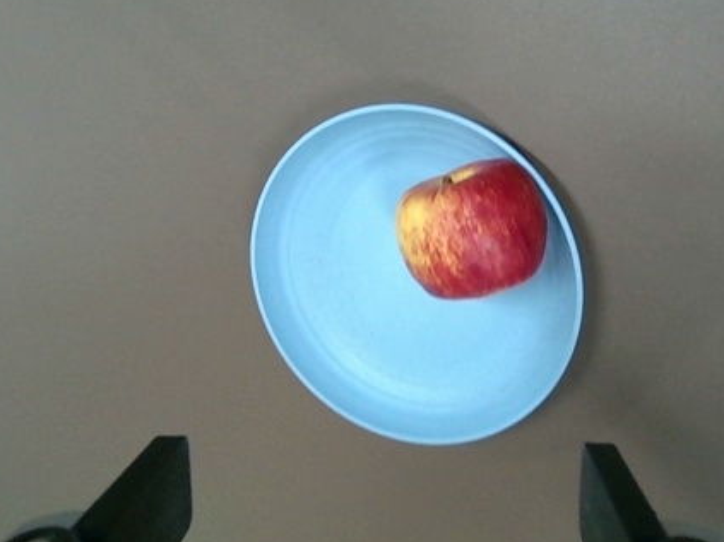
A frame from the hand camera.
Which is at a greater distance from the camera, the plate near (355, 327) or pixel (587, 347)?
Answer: The plate near (355, 327).
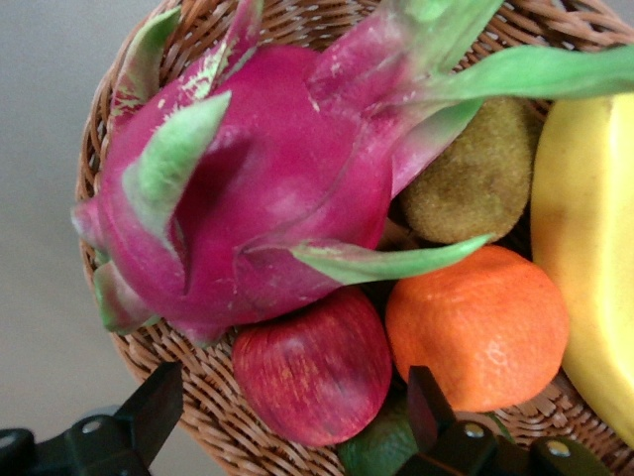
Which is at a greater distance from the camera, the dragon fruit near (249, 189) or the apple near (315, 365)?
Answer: The apple.
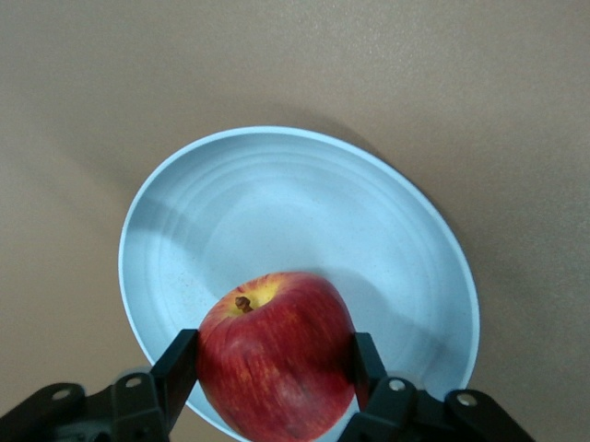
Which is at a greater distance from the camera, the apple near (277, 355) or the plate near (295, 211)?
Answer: The plate.
